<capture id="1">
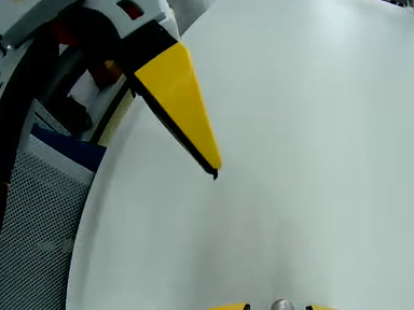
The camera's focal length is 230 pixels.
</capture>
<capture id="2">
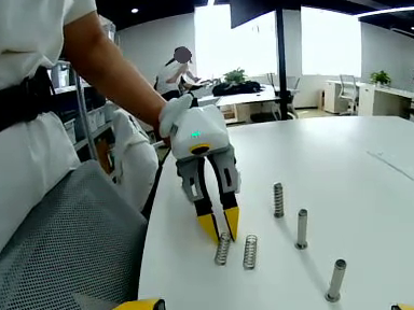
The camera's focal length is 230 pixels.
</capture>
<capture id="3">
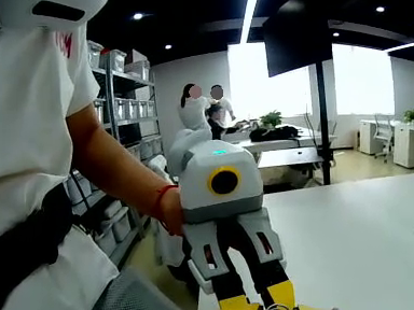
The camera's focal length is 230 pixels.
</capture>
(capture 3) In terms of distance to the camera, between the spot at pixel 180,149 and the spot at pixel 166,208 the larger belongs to the spot at pixel 166,208.
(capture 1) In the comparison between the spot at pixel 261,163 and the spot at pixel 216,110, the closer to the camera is the spot at pixel 261,163.
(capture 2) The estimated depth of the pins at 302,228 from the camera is 10 inches.
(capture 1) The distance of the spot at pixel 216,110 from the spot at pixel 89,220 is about 7 inches.
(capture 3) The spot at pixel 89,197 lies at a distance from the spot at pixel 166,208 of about 66 inches.
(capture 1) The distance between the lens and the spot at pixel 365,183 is 6 inches.
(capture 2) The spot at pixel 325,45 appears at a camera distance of 168 inches.
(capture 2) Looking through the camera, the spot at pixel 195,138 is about 11 inches away.
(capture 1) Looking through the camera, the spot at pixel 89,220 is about 8 inches away.
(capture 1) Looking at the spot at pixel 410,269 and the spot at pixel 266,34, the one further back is the spot at pixel 266,34.
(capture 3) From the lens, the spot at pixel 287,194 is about 32 inches away.
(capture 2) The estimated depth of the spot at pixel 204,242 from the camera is 13 inches.
